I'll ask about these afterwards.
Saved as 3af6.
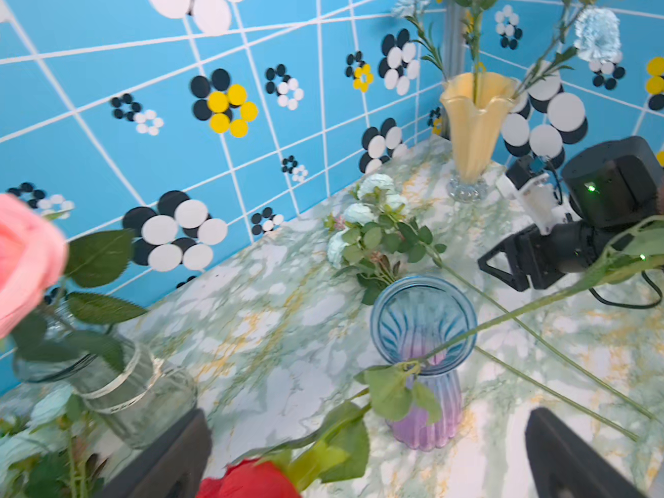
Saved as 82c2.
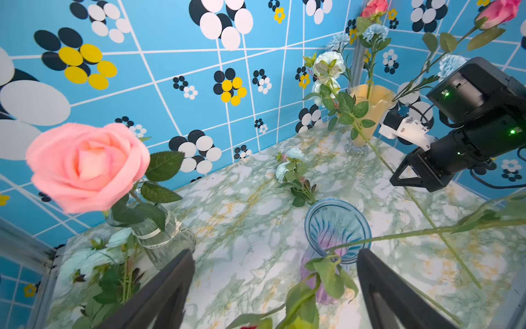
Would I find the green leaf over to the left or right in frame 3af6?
Left.
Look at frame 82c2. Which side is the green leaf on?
Left.
